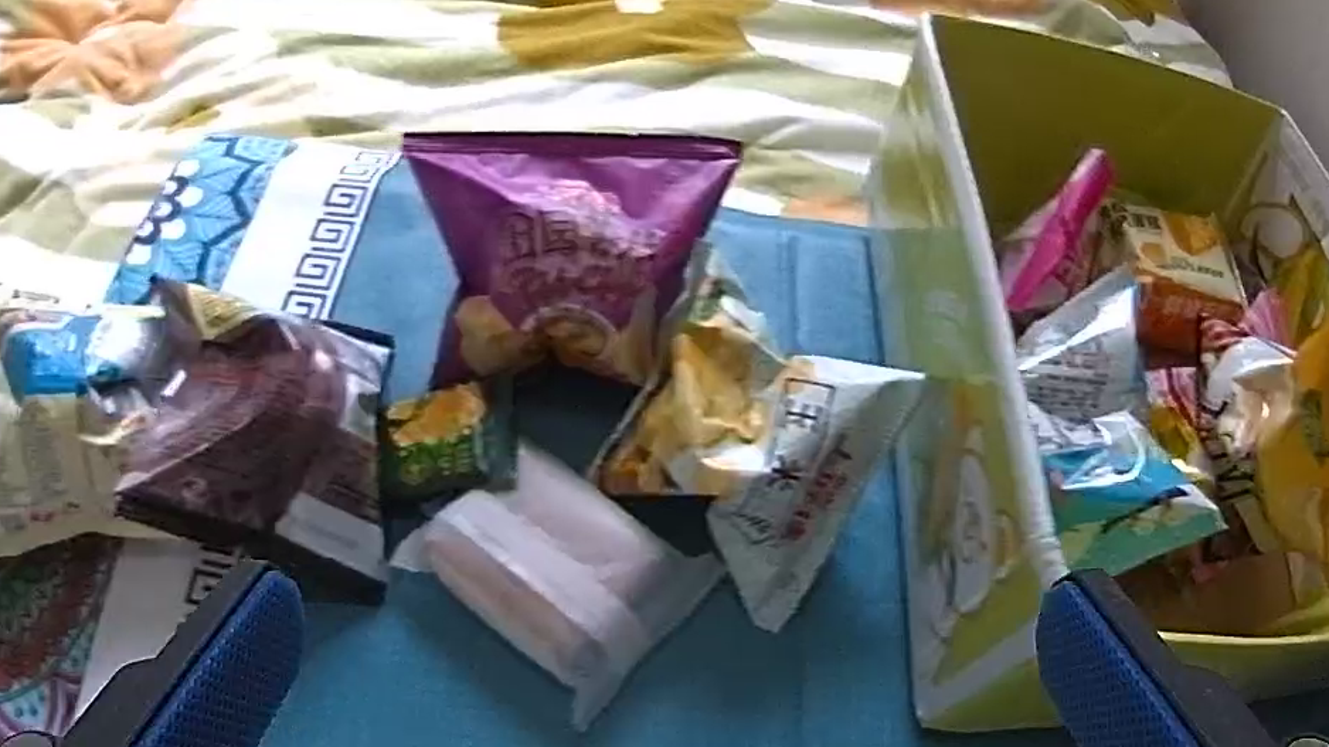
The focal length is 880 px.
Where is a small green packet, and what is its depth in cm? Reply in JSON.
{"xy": [444, 442], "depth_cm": 34.7}
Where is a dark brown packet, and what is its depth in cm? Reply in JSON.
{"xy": [259, 435], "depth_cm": 28.8}
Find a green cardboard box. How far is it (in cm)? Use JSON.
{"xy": [961, 450], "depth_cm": 31.0}
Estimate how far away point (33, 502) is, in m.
0.272
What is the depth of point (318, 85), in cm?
77.4
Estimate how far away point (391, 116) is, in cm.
75.9
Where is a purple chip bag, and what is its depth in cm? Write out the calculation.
Position in the image: (571, 251)
Opposite edges: (567, 366), (571, 135)
Span in pixels = √((571 - 567)² + (366 - 135)²) = 231 px
Actual span ≈ 10.0 cm
Depth = focal length · actual span / span in pixels = 880 · 10.0 / 231 = 38.1 cm
